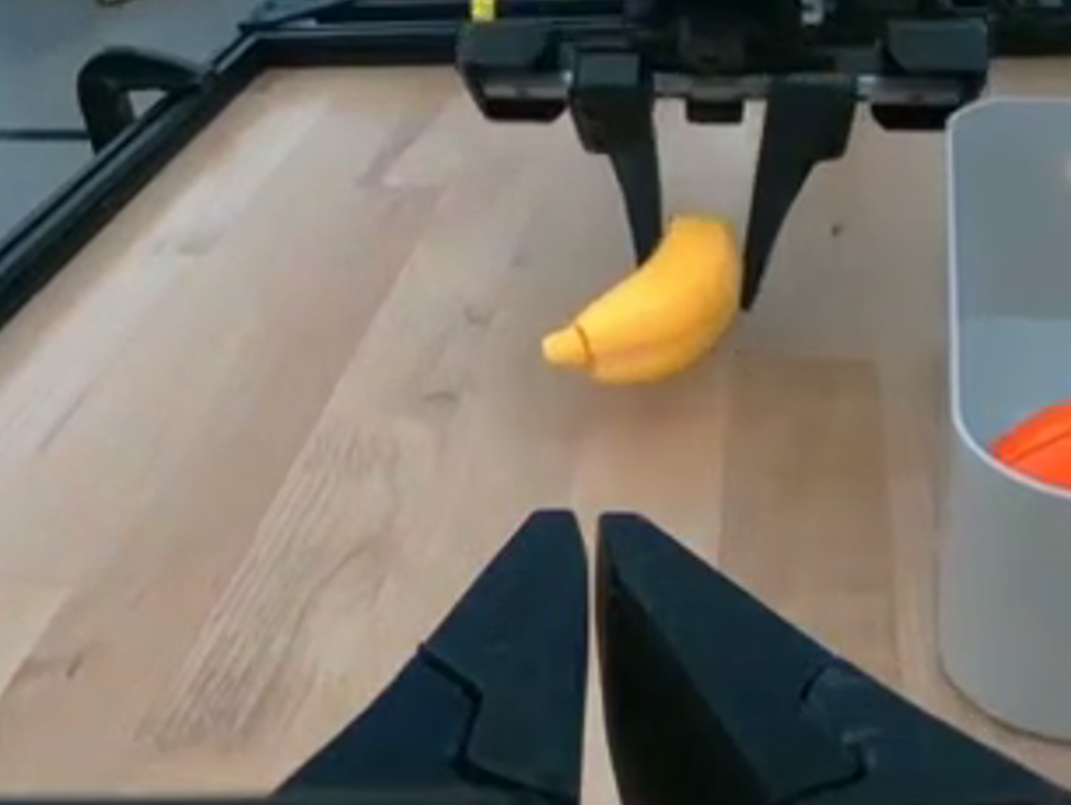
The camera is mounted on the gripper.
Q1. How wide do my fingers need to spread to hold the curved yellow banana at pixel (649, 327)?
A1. 34 mm

